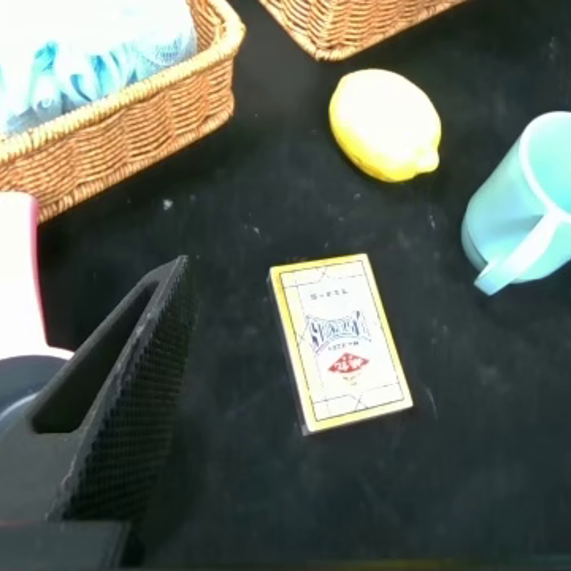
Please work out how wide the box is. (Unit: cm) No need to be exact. 6 cm
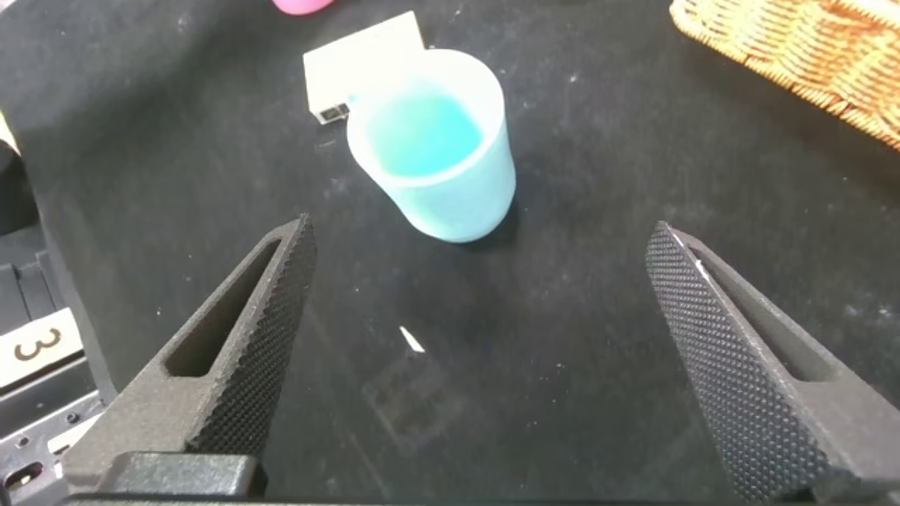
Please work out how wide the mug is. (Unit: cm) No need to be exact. 10 cm
